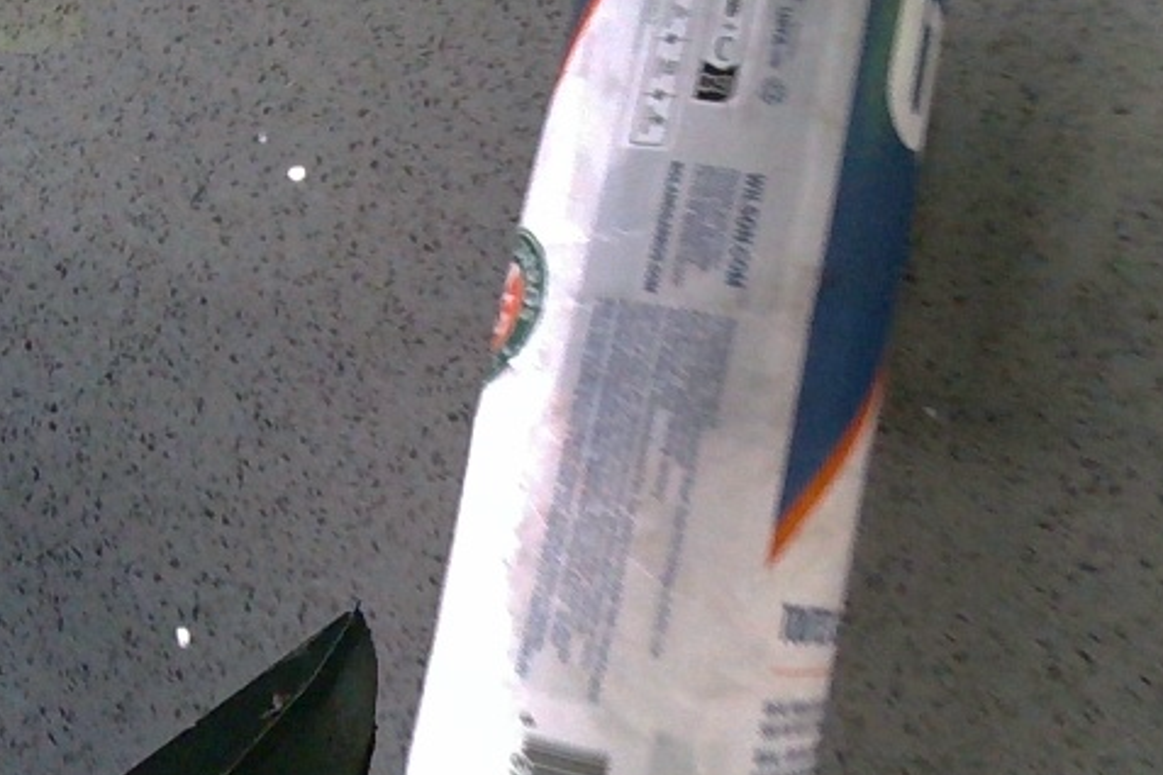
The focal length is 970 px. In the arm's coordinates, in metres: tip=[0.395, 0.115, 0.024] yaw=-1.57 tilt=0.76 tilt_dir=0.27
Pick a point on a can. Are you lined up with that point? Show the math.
Can: pixel (625, 695)
Going straight down, the gripper lands at: (828, 639)
Error right in the picture ≈ -0.028 m
Error up in the picture ≈ -0.009 m
Picture right, in the arm's axes = (cos(yaw), sin(yaw)) = (cos(-1.57), sin(-1.57)) = (0.001, -1.000)
Picture up, in the arm's axes = (-sin(yaw), cos(yaw)) = (1.000, 0.001)
Move = error right · picture right + error up · picture up = -0.028 · (0.001, -1.000) + (-0.009) · (1.000, 0.001) = (-0.009, 0.028) m
Goal = tip + move = (0.395, 0.115) + (-0.009, 0.028) = (0.386, 0.143) m
Length of the move = √((-0.009)² + 0.028²) = 0.029 m
Lined up (within 0.02 m)? 0.029 ≥ 0.02, so no
